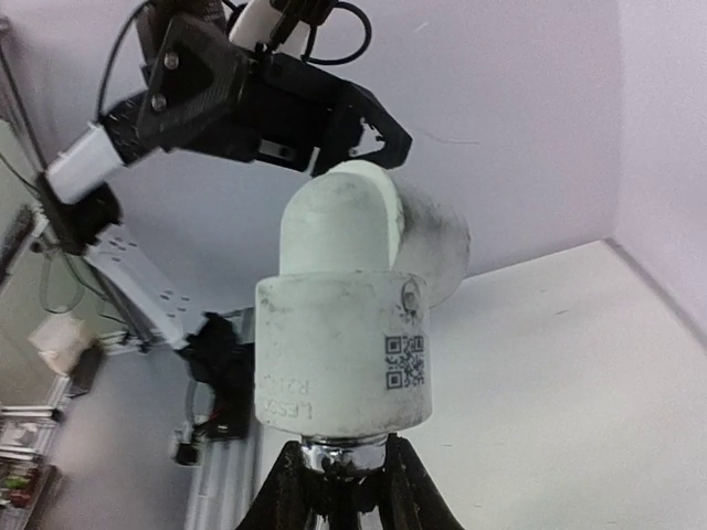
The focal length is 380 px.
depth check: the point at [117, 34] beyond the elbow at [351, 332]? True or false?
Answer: True
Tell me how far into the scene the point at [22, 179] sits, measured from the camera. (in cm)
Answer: 58.3 centimeters.
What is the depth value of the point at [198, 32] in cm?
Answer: That's 14.2 centimeters.
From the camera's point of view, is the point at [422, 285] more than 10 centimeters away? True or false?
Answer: False
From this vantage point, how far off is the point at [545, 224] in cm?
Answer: Depth: 67.1 centimeters.
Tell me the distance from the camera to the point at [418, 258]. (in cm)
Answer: 8.6 centimeters.
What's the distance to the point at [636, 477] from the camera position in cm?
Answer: Close to 31.4 centimeters.
